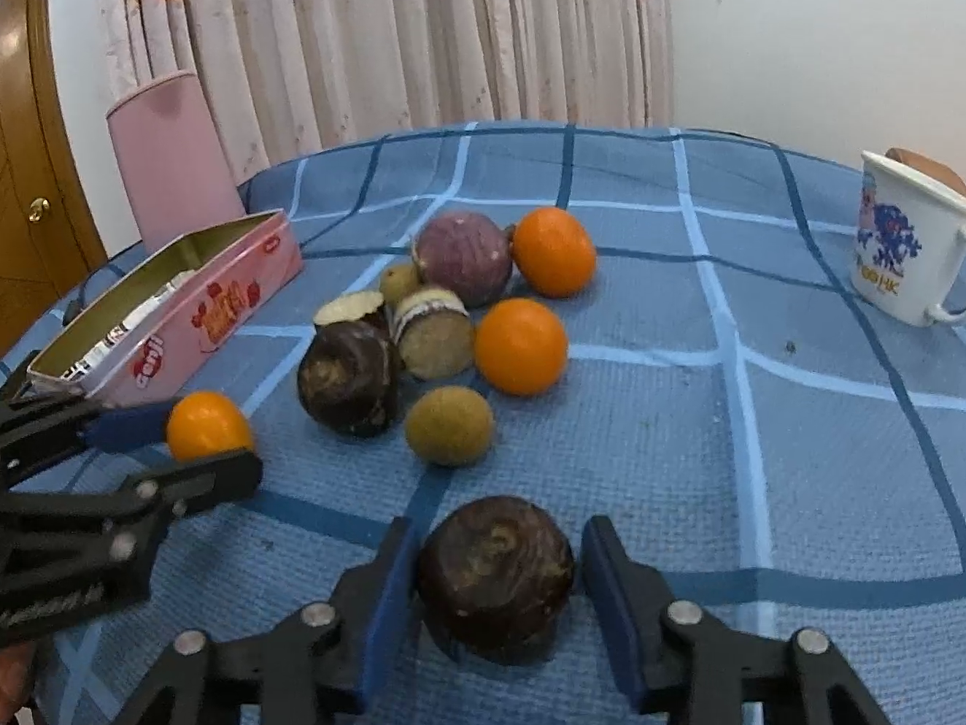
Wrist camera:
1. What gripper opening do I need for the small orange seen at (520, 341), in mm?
Best guess: 35 mm.
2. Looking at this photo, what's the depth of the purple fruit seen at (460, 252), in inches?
The depth is 7.7 in.
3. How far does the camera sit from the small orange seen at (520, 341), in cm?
Maybe 15.9 cm.
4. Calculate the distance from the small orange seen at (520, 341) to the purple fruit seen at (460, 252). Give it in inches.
2.6 in or so.
